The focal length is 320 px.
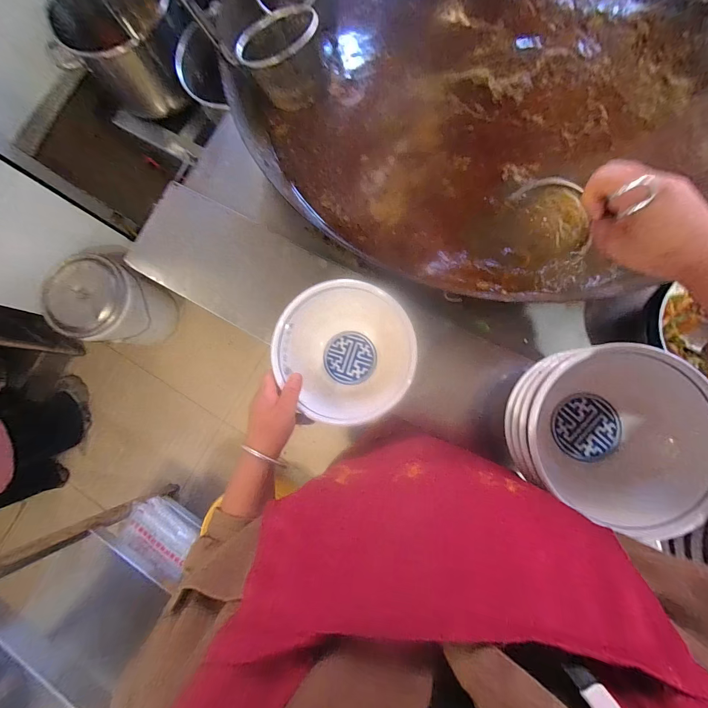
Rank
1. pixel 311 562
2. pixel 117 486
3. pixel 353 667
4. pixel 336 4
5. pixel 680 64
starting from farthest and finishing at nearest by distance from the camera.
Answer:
pixel 117 486
pixel 336 4
pixel 680 64
pixel 311 562
pixel 353 667

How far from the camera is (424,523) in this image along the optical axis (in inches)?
9.02

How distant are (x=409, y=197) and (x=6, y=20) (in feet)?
4.722

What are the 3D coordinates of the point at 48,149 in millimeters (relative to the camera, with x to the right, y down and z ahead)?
(-1081, -722, 1143)

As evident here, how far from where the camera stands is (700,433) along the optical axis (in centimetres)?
34.6

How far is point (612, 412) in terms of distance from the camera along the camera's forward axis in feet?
1.343

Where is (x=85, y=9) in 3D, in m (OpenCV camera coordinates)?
(-0.787, -1.009, 0.947)

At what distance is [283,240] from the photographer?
580 mm

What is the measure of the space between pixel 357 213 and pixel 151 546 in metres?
1.234

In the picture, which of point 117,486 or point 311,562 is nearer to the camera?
point 311,562

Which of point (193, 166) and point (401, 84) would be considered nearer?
point (401, 84)

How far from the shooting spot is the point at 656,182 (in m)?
0.282

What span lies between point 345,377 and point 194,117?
1.120 meters

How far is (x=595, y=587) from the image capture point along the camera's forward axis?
7.32 inches

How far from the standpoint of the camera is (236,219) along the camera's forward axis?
57.4 cm

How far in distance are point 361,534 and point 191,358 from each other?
1502 millimetres

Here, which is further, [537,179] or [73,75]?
[73,75]

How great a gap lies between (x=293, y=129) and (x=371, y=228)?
0.237 metres

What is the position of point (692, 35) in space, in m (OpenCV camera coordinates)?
(0.522, -0.491, 0.498)

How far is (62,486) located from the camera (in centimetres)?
133.8

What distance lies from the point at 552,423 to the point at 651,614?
0.872ft

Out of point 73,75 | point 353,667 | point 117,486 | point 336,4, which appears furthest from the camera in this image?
point 117,486

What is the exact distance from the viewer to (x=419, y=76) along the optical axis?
543 millimetres
